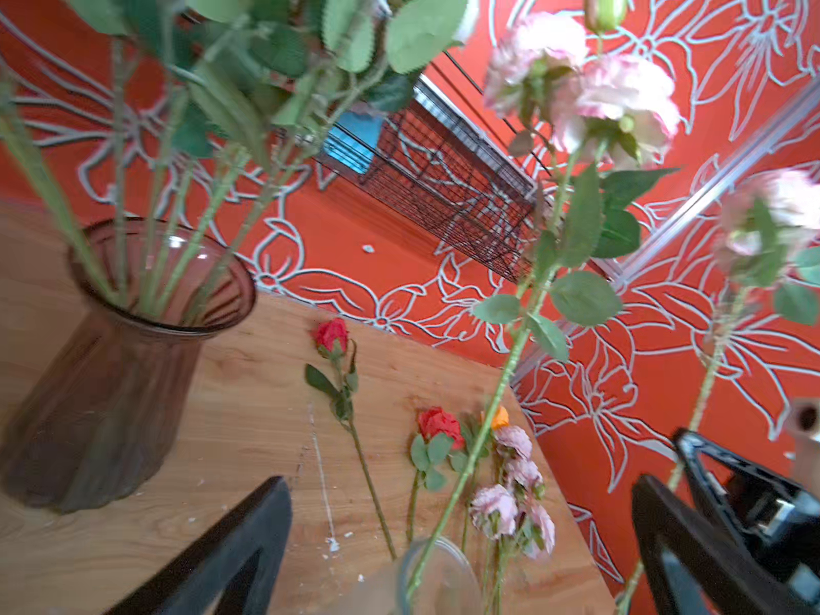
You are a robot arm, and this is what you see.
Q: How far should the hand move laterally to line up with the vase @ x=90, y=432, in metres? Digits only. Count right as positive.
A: -0.251
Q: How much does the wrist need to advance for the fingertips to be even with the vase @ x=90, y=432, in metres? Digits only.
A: 0.114
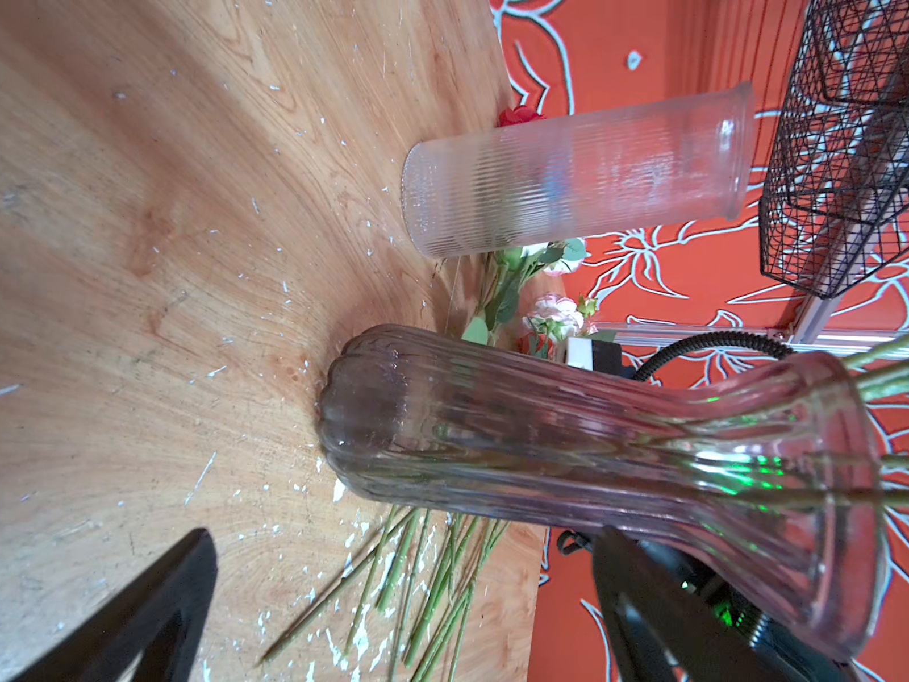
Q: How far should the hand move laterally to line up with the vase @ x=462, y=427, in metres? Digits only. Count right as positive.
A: 0.031
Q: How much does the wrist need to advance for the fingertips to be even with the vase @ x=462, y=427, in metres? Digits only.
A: 0.083
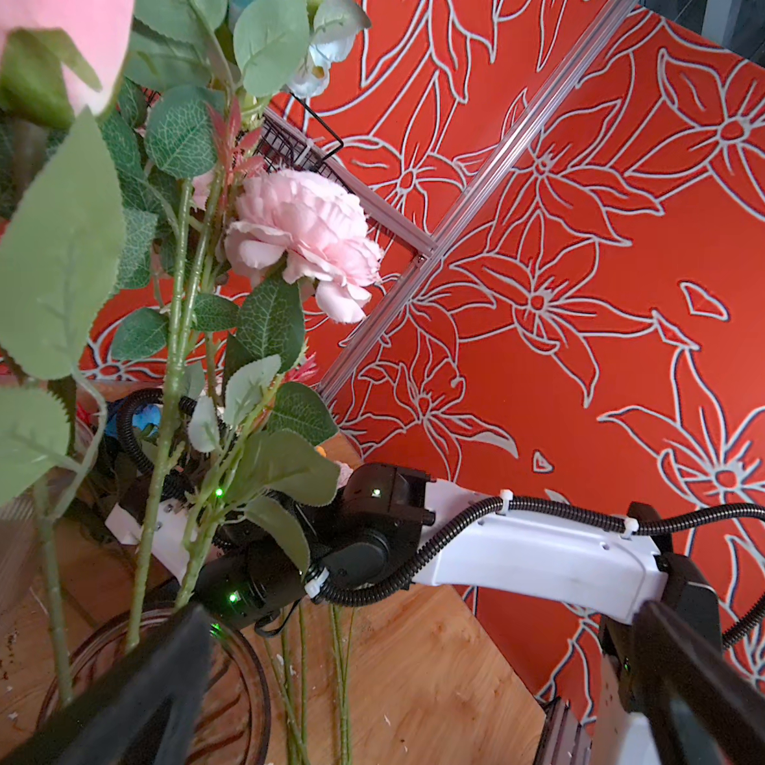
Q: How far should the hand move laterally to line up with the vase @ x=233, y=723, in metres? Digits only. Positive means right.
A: -0.091
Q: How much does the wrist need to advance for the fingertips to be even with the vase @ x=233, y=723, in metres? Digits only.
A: 0.062
